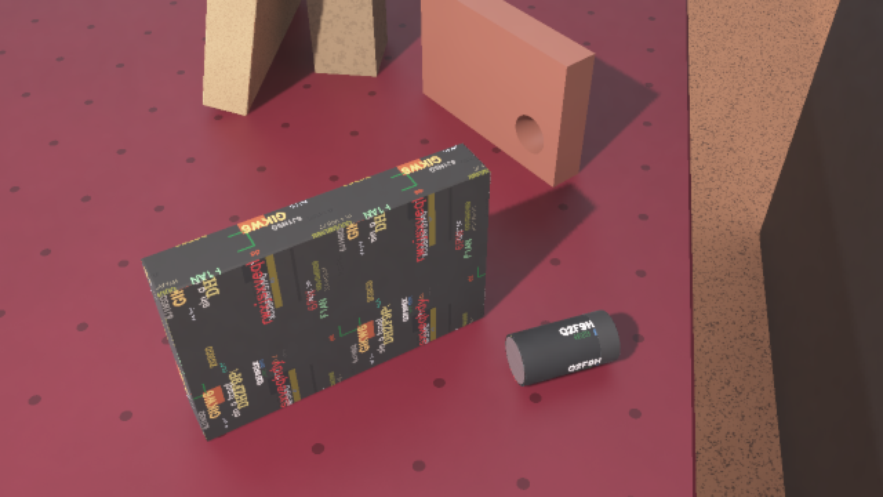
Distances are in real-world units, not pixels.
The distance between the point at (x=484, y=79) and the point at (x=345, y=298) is 20.9 cm.
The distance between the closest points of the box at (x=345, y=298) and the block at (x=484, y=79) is 10.4 cm.
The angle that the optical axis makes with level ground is 44°.
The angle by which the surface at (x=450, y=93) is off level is 90°.
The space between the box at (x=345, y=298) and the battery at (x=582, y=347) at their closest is 2.7 cm.
